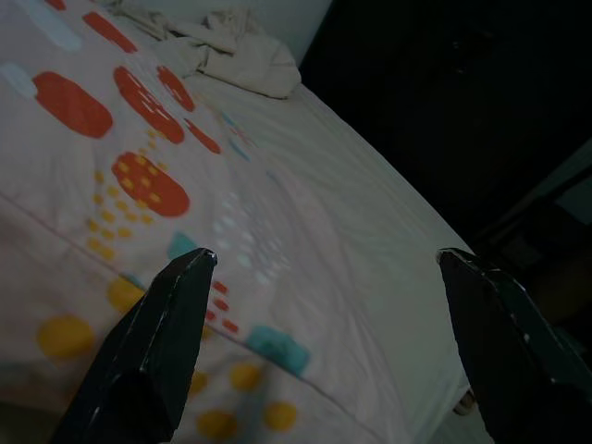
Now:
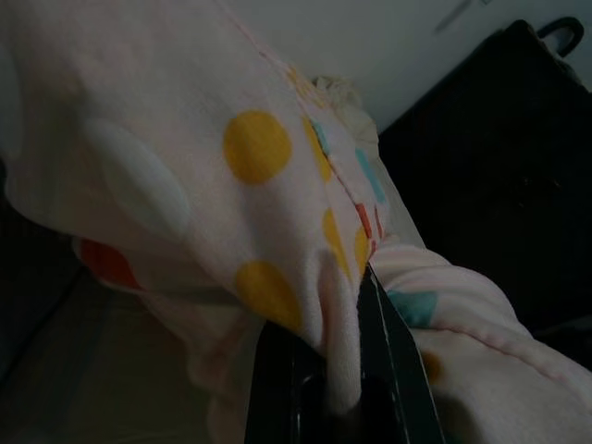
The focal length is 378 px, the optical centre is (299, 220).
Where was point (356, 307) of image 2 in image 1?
on the gripper
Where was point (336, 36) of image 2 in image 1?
out of view
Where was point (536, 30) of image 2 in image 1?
out of view
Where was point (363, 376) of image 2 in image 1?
moved
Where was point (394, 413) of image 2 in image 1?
on the gripper
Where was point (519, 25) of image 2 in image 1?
out of view
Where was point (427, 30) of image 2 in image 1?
out of view
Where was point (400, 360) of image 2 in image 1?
on the gripper
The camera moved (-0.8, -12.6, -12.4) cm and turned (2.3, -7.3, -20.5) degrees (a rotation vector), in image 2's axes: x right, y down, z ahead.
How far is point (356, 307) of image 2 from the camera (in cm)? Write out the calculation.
Match in image 1: it moves with the camera, so can't triangulate
Estimated depth ≈ 6.8 cm
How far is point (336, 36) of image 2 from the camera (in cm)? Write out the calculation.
Match in image 1: out of view, so can't triangulate
Estimated depth ≈ 86.4 cm
